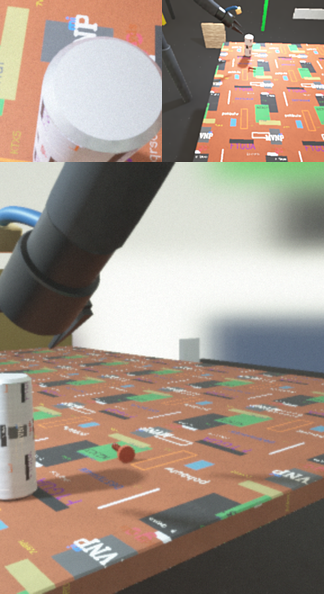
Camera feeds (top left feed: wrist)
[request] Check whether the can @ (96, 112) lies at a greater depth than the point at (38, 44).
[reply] No.
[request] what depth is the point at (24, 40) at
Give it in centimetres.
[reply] 30.1 centimetres.
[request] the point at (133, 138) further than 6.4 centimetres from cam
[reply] Yes.
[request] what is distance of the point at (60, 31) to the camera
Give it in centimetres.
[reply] 31.1 centimetres.
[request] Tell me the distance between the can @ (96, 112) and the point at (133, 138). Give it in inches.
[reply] 0.7 inches.
